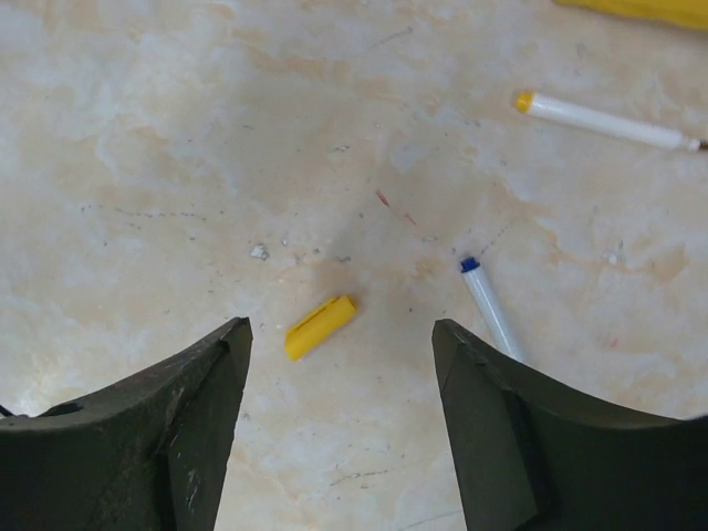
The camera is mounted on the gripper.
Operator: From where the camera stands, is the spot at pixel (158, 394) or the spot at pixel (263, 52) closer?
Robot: spot at pixel (158, 394)
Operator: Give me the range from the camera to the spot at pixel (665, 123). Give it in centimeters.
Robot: 19.5
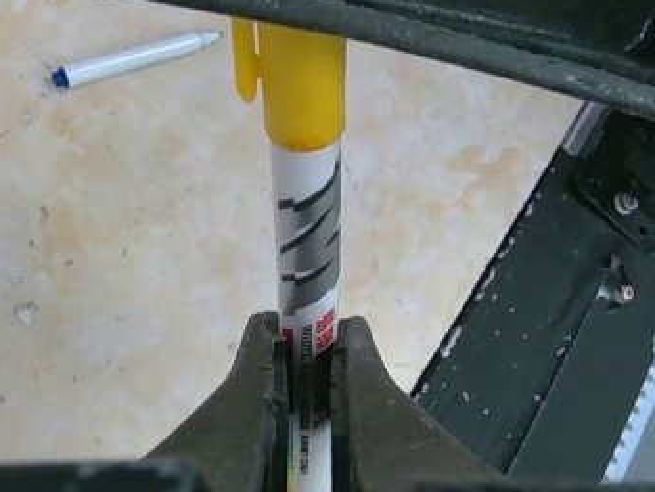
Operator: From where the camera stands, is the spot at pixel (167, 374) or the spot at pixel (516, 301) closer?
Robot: spot at pixel (167, 374)
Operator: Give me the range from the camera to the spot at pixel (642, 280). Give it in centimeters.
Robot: 44.3
